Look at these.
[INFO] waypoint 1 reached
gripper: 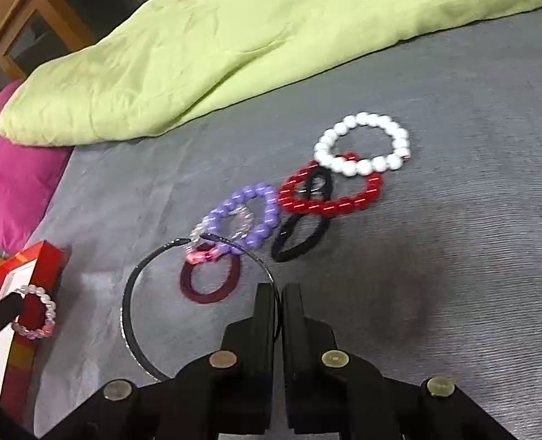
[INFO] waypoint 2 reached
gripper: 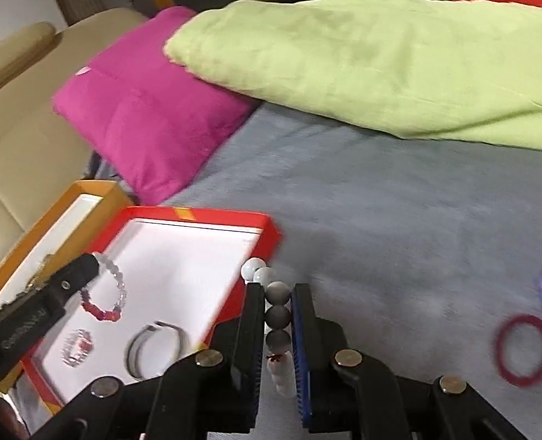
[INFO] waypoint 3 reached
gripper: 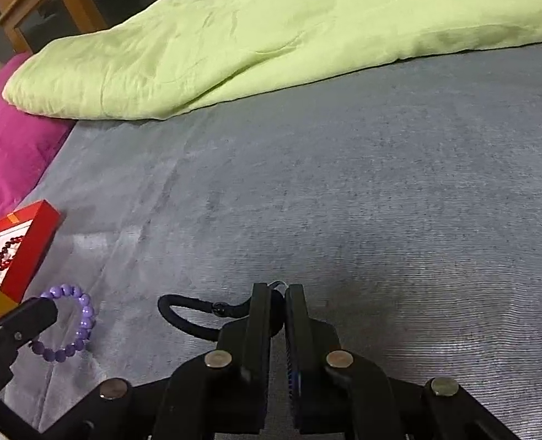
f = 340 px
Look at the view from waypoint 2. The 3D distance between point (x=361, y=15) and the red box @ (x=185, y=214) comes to 43.0 cm.
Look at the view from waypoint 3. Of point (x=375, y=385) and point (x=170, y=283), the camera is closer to point (x=375, y=385).
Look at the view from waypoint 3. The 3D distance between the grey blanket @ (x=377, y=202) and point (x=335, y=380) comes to 15.4 cm.
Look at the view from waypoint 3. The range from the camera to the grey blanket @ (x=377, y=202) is 21.3 cm.
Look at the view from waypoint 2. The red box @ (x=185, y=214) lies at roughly 38.2 cm from the camera.
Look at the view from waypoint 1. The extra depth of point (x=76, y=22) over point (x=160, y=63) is 34.1 cm.
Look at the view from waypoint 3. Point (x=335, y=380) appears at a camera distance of 7.8 cm.
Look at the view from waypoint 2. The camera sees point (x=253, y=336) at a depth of 8.9 cm.
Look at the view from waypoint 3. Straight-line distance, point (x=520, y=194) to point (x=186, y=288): 23.0 cm.
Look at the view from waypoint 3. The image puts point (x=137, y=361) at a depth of 19.5 cm.
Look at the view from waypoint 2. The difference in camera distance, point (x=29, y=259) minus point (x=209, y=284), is 16.4 cm.
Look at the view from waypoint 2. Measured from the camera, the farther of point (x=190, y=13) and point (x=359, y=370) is point (x=190, y=13).
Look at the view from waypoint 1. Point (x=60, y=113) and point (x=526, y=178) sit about 56.0 cm from each other.
